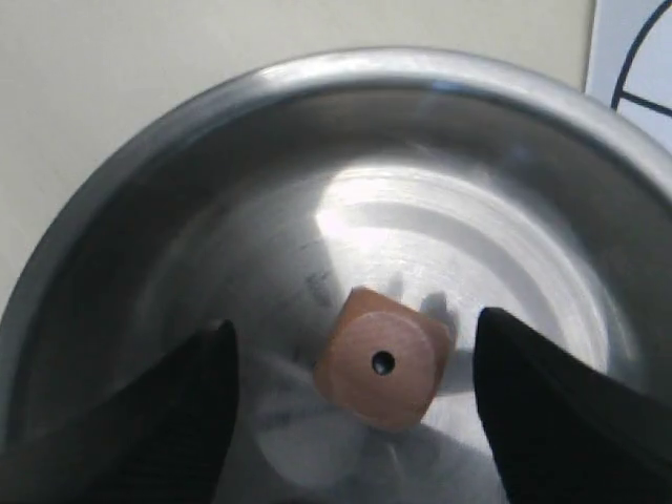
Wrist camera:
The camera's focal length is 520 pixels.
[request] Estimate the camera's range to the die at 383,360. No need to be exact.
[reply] Approx. 0.13 metres
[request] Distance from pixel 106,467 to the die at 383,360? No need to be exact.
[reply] Approx. 0.08 metres
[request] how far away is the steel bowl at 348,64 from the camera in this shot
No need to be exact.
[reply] Approx. 0.12 metres
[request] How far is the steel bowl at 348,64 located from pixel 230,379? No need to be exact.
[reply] Approx. 0.07 metres
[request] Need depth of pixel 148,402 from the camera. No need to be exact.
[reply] Approx. 0.08 metres
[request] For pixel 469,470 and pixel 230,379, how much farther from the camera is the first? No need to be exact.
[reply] Approx. 0.04 metres
